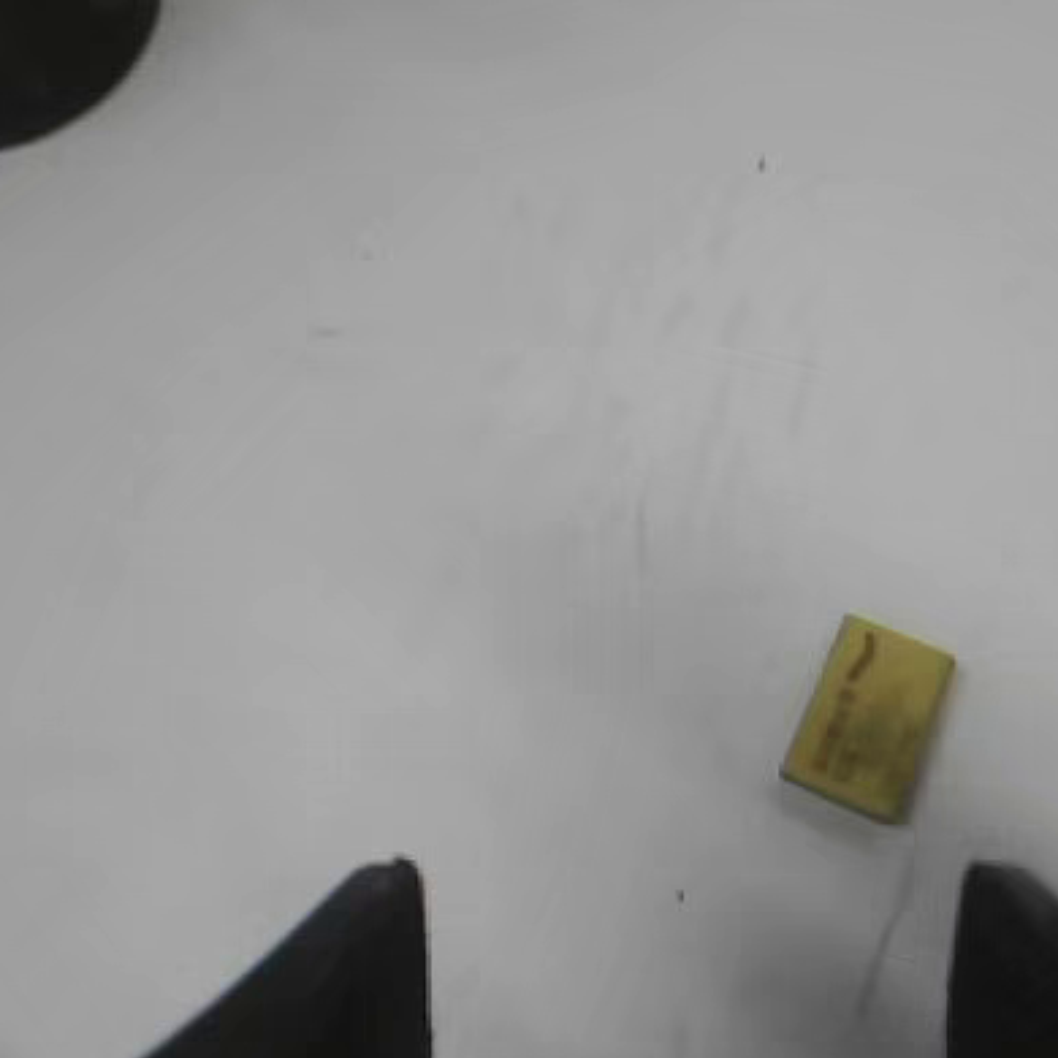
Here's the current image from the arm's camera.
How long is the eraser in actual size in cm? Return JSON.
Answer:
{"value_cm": 3.2}
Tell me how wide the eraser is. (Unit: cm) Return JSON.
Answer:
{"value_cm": 2.2}
